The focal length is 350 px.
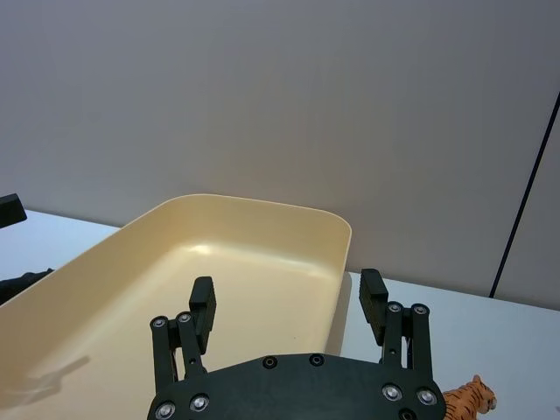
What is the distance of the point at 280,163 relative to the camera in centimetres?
42.3

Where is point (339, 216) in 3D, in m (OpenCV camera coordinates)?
(0.072, 0.007, 0.416)

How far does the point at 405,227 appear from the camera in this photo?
40.8 centimetres

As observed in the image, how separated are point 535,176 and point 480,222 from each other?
2.73 inches

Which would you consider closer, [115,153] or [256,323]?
[256,323]

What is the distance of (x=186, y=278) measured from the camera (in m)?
0.438

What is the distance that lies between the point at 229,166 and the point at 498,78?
305 millimetres

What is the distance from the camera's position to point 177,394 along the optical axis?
9.9cm

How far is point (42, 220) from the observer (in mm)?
579

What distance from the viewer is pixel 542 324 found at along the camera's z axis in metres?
0.370

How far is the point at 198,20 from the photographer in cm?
37.5

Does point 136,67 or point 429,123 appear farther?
point 136,67

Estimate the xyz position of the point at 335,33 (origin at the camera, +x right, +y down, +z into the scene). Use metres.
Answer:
(0.055, -0.175, 0.338)

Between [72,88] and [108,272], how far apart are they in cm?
27.4

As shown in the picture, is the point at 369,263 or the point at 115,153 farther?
the point at 115,153

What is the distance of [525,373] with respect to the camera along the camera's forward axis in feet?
1.057

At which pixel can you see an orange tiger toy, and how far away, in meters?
(464, 402), 0.232 meters

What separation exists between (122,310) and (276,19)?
35.2 cm
